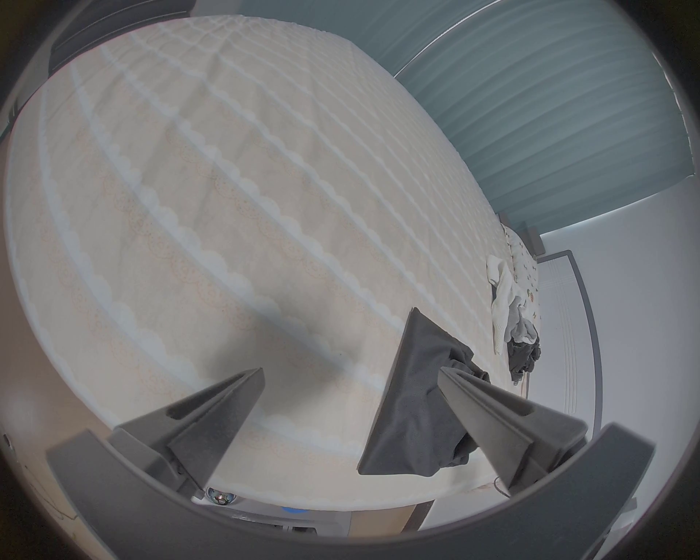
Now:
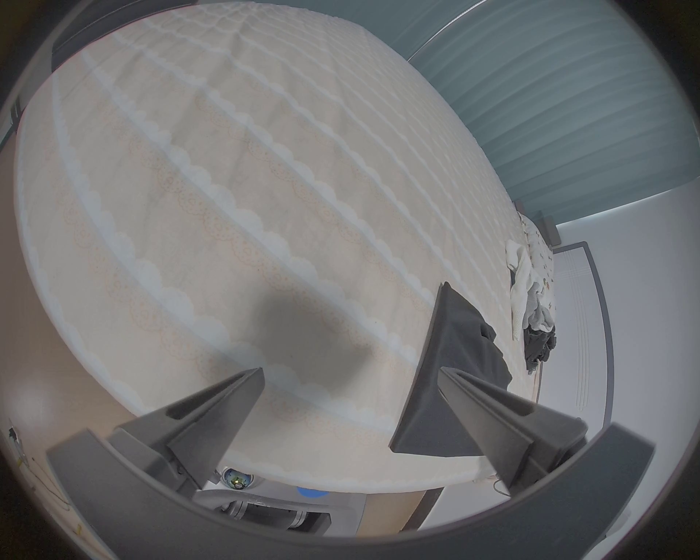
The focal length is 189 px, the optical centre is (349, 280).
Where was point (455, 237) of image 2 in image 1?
[431, 259]
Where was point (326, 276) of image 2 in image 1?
[289, 314]
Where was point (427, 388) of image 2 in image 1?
[395, 415]
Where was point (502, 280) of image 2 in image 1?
[482, 296]
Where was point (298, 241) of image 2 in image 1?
[262, 281]
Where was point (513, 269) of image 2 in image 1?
[494, 284]
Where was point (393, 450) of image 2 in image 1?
[360, 472]
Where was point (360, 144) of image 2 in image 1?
[331, 172]
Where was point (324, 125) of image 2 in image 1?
[295, 154]
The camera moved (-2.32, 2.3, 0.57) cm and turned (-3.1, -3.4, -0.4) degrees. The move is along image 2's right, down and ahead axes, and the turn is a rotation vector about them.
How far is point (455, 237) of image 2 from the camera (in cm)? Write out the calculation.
Match in image 1: (431, 259)
Lens distortion: too large to triangulate
Depth ~ 30.6 cm
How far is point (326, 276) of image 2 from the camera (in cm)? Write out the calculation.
Match in image 1: (289, 314)
Lens distortion: small
Without the rotation = (289, 314) rotated by (3.1, 3.4, 0.4) degrees = (301, 303)
Parallax in y = 303 - 276 = 27 px
Pixels from centre = 303 - 280 = 23 px
Depth = (focal length * move down - pixels from centre * move ahead) / parallax = (189 * 2.3 - 23 * 0.57) / 27 = (434.7 - 13.11) / 27 = 421.59 / 27 = 15.6 cm
